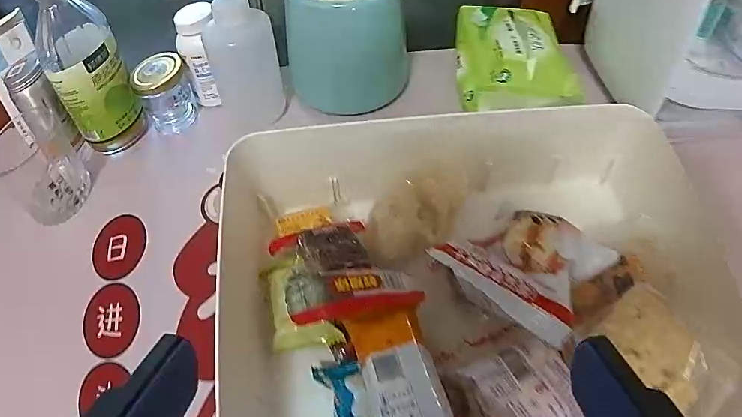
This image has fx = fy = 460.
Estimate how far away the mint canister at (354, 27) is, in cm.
39.0
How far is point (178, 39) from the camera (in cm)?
38.0
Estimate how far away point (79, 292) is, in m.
0.323
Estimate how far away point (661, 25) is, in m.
0.315
